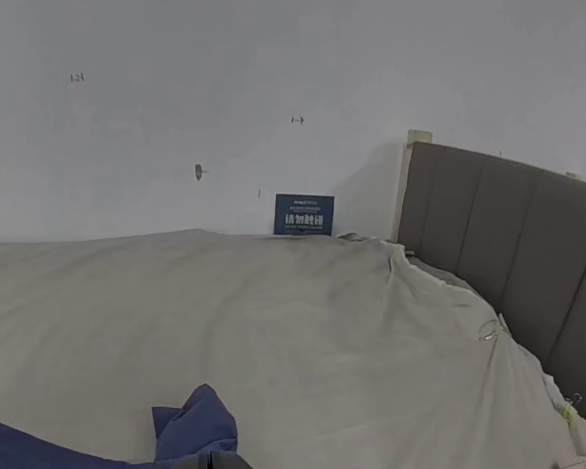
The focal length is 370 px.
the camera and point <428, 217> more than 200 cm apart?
no
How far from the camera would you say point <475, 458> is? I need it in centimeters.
32.8 cm
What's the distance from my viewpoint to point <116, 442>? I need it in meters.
0.304 m
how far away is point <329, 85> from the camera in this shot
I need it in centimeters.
101.6 cm
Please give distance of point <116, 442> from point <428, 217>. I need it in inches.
32.7 in
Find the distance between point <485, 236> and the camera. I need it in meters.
0.682 m
